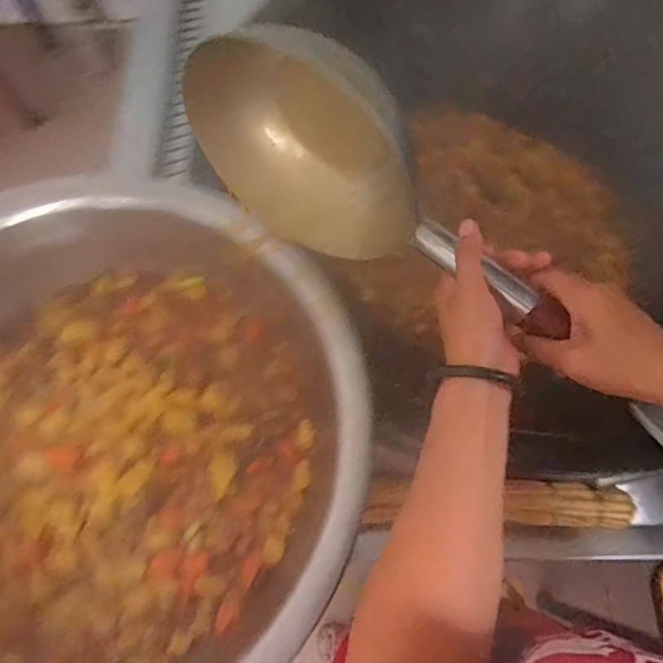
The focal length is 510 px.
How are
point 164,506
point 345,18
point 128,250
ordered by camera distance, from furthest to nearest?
1. point 345,18
2. point 128,250
3. point 164,506

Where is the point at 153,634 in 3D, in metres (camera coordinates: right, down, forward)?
(-0.179, 0.305, 0.514)

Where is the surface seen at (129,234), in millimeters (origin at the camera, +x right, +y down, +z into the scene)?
(-292, -139, 736)

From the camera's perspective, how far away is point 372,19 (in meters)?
1.070

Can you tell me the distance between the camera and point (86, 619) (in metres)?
0.516

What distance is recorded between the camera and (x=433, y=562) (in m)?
0.333

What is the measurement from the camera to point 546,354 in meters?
0.396

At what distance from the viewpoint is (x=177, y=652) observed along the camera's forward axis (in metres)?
0.514

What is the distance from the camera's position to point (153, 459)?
0.563m

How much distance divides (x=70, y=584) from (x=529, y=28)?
48.21 inches

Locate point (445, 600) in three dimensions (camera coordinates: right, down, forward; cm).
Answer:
(7.2, 16.8, 31.9)

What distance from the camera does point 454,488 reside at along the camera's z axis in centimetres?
35.5

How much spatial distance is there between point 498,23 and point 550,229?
0.445 metres

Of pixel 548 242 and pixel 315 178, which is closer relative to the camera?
pixel 315 178

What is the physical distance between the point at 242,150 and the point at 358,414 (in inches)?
10.83

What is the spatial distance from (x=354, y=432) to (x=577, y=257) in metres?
0.873

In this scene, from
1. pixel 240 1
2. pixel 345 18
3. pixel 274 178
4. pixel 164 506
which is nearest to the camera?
pixel 274 178

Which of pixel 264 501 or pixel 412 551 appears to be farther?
pixel 264 501

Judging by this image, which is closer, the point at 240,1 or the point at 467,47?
the point at 240,1

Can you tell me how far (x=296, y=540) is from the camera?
566 millimetres

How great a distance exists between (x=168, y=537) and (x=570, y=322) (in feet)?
1.468

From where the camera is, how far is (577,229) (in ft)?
3.679

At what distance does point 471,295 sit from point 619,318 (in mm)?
107
